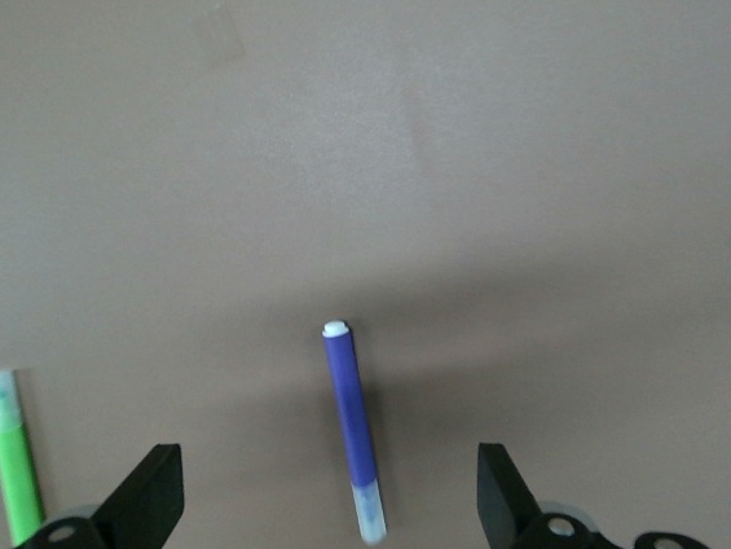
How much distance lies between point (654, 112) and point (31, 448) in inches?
16.40

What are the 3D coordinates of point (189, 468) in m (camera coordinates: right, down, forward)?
(-0.109, 0.119, 0.309)

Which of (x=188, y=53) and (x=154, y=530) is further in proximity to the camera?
(x=188, y=53)

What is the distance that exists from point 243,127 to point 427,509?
9.73 inches

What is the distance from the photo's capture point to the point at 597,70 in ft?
0.855

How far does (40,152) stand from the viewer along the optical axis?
289 millimetres

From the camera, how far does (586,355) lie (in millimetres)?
281

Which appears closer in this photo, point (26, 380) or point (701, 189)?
point (701, 189)

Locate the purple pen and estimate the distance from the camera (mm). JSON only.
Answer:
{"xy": [353, 430], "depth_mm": 289}

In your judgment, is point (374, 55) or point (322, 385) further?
point (322, 385)

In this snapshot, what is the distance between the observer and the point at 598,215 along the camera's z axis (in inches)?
10.66

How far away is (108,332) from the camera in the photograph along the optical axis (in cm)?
30.1

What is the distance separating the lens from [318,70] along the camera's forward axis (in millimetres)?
271

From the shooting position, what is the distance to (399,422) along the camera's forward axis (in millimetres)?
295

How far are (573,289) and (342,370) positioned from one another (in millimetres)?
136

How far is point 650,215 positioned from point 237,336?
24.0 cm

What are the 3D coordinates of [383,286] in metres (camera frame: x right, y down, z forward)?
(0.010, 0.007, 0.285)

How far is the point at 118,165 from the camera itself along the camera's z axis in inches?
11.28
